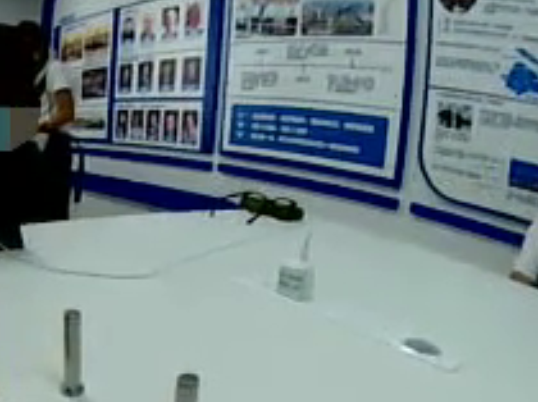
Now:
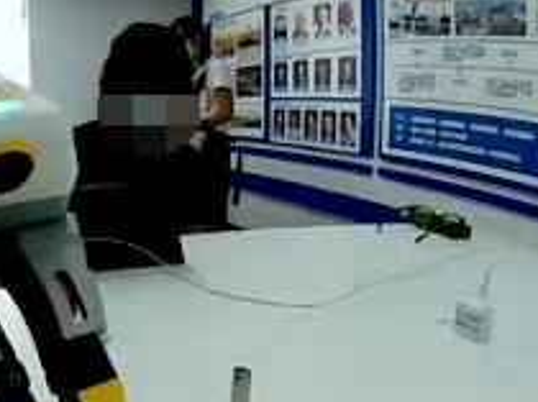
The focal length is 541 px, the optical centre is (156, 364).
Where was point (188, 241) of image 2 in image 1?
[27, 230]
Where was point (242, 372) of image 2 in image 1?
[72, 314]
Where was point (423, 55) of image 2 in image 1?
[268, 54]
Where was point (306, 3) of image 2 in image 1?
[155, 6]
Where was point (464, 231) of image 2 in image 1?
[296, 214]
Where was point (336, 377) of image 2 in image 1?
[164, 329]
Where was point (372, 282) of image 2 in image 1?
[202, 256]
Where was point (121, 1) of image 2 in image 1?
out of view
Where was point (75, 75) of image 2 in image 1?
out of view
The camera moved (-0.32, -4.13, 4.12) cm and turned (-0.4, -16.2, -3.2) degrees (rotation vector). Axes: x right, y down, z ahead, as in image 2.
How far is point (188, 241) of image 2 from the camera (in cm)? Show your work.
Match in image 1: (27, 230)
Lens distortion: too large to triangulate
Depth ≈ 86.0 cm
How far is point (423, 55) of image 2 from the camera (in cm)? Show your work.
Match in image 1: (268, 54)
Lens distortion: too large to triangulate
Depth ≈ 213.9 cm
